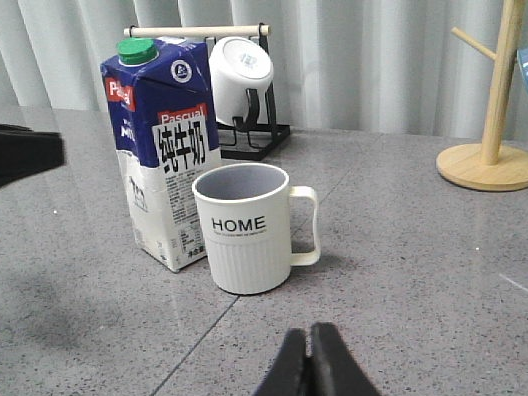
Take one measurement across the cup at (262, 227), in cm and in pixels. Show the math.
Actual size ≈ 11.3 cm
Edge pixels: (248, 163), (275, 286)
Size in pixels = sqrt((275 - 248)^2 + (286 - 163)^2) = 126 px
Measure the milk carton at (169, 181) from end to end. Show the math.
Actual size ≈ 20.5 cm
Edge pixels: (151, 39), (180, 267)
Size in pixels = sqrt((180 - 151)^2 + (267 - 39)^2) = 230 px
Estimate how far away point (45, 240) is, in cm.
54.9
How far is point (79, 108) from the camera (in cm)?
107.5
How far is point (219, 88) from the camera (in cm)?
65.6
